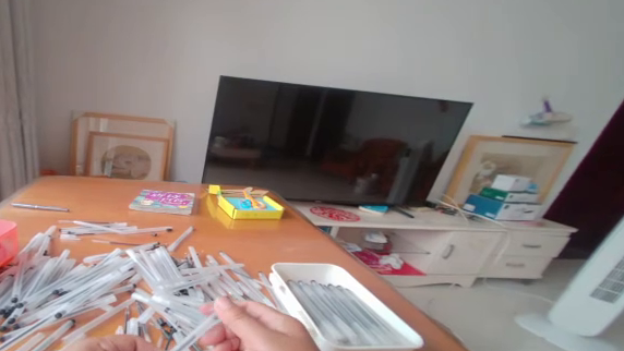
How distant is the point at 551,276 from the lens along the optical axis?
292.9 centimetres

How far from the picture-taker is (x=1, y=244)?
41.4cm

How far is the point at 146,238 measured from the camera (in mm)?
658

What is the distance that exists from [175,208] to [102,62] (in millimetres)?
1219

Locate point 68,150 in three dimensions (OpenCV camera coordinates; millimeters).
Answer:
(-1221, -189, 1532)

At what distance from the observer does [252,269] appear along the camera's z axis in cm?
61.0

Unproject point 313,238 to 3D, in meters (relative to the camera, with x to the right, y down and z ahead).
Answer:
(0.002, 0.200, 0.863)

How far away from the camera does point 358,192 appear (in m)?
5.248

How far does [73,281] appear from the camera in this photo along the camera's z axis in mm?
421

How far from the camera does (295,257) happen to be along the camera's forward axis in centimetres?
70.8

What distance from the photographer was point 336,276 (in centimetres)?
58.6

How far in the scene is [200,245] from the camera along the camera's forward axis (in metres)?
0.679

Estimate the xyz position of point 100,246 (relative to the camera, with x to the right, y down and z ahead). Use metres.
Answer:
(-0.397, 0.180, 0.579)
